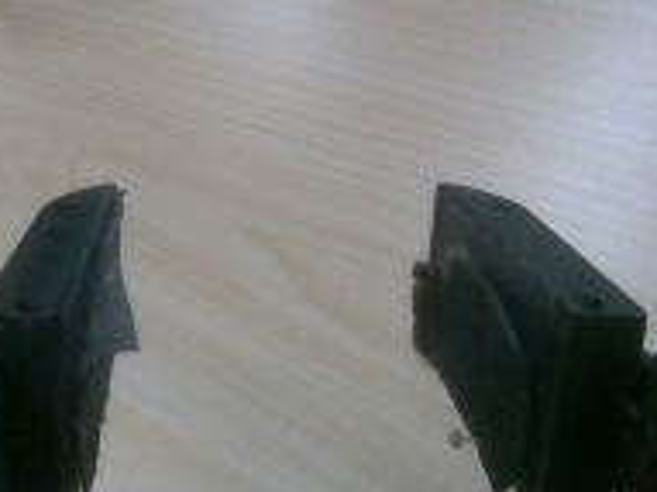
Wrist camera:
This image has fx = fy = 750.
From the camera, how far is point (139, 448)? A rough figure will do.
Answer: Close to 16 centimetres.
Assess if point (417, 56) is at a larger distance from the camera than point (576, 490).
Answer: yes
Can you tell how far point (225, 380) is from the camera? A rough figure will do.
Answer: Maybe 18 centimetres.
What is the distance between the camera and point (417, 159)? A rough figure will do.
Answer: Depth: 26 centimetres.
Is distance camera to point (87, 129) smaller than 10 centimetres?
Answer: no
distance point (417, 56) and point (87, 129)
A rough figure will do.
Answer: I get 14 centimetres.
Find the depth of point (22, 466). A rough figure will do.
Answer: 7 centimetres from the camera.
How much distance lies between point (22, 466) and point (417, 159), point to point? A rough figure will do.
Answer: Best guess: 20 centimetres.
